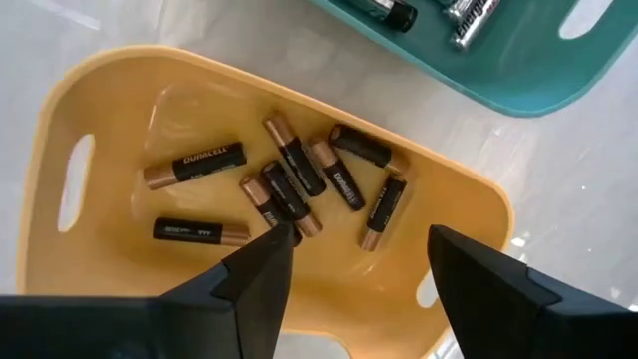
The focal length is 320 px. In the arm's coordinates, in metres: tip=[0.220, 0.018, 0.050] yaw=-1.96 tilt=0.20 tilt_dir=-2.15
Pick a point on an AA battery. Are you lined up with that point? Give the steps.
AA battery: at (224, 158)
Spot straight below the gripper: (321, 181)
Offset right in the image ~ -0.044 m
Offset up in the image ~ 0.015 m
Image right, in the arm's axes = (cos(yaw), sin(yaw)) = (cos(-1.96), sin(-1.96)) = (-0.379, -0.925)
Image up, in the arm's axes = (-sin(yaw), cos(yaw)) = (0.925, -0.379)
Move = offset right * image right + offset up * image up = -0.044 * (-0.379, -0.925) + 0.015 * (0.925, -0.379) = (0.031, 0.035) m
Goal = tip + move = (0.220, 0.018) + (0.031, 0.035) = (0.251, 0.053) m
Length of the move = sqrt(0.031**2 + 0.035**2) = 0.047 m
Lined up (within 0.02 m)? 0.047 >= 0.02, so no
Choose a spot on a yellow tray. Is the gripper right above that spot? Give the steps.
Yellow tray: at (206, 101)
Spot straight below the gripper: (321, 181)
Offset right in the image ~ -0.049 m
Offset up in the image ~ 0.040 m
Image right, in the arm's axes = (cos(yaw), sin(yaw)) = (cos(-1.96), sin(-1.96)) = (-0.379, -0.925)
Image up, in the arm's axes = (-sin(yaw), cos(yaw)) = (0.925, -0.379)
Move = offset right * image right + offset up * image up = -0.049 * (-0.379, -0.925) + 0.040 * (0.925, -0.379) = (0.056, 0.030) m
Goal = tip + move = (0.220, 0.018) + (0.056, 0.030) = (0.276, 0.048) m
Length of the move = sqrt(0.056**2 + 0.030**2) = 0.064 m
Lined up (within 0.02 m)? 0.064 >= 0.02, so no
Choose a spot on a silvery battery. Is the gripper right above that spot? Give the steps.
Silvery battery: at (469, 34)
Spot straight below the gripper: (321, 181)
Offset right in the image ~ 0.060 m
Offset up in the image ~ 0.066 m
Image right, in the arm's axes = (cos(yaw), sin(yaw)) = (cos(-1.96), sin(-1.96)) = (-0.379, -0.925)
Image up, in the arm's axes = (-sin(yaw), cos(yaw)) = (0.925, -0.379)
Move = offset right * image right + offset up * image up = 0.060 * (-0.379, -0.925) + 0.066 * (0.925, -0.379) = (0.038, -0.081) m
Goal = tip + move = (0.220, 0.018) + (0.038, -0.081) = (0.258, -0.063) m
Length of the move = sqrt(0.038**2 + (-0.081)**2) = 0.089 m
Lined up (within 0.02 m)? 0.089 >= 0.02, so no
